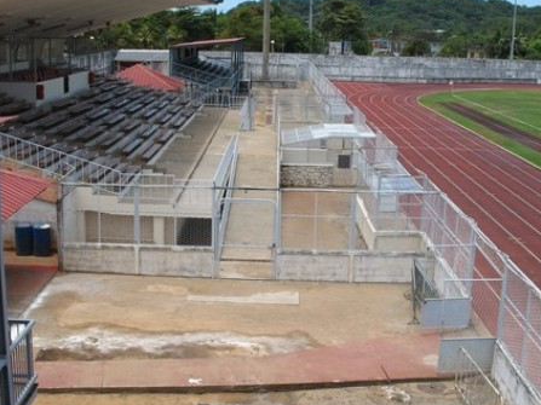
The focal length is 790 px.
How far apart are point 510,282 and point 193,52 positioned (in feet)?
180

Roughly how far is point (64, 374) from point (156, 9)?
33.0 m

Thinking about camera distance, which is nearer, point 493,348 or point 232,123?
point 493,348

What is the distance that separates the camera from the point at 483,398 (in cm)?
1390

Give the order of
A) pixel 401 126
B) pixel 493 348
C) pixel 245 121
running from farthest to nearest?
1. pixel 401 126
2. pixel 245 121
3. pixel 493 348

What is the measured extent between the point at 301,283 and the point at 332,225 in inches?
258

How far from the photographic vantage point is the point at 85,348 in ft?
52.0

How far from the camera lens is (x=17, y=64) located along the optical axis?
36896 millimetres

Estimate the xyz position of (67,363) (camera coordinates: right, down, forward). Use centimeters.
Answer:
(-389, 308, 1500)

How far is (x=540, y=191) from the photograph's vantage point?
35351mm

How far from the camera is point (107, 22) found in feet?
146

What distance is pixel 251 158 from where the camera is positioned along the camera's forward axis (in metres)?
35.4

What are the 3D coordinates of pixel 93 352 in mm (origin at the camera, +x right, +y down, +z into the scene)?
(-3529, 2997, 15698)

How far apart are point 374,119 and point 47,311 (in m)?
44.0

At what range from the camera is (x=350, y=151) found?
33.8 m

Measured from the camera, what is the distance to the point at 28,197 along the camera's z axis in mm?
19473

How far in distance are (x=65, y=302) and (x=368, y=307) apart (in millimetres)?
7104

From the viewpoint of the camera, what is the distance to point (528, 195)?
34.6 metres

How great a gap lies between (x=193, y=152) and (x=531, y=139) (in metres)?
26.4

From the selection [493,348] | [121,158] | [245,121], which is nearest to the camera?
[493,348]

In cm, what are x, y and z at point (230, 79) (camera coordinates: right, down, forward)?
(-318, -980, 6334)

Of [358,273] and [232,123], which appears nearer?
[358,273]
